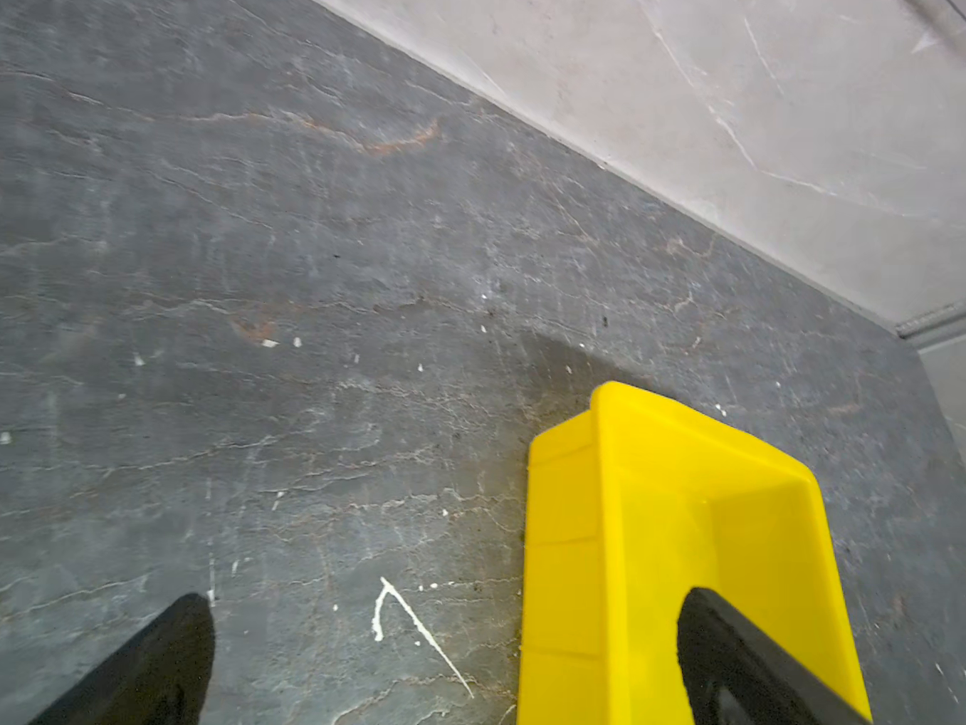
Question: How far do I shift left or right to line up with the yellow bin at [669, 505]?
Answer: 15.7 cm to the right or so.

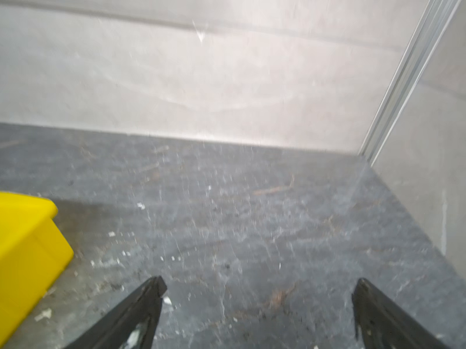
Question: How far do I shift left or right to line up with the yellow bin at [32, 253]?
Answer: 20.8 cm to the left or so.

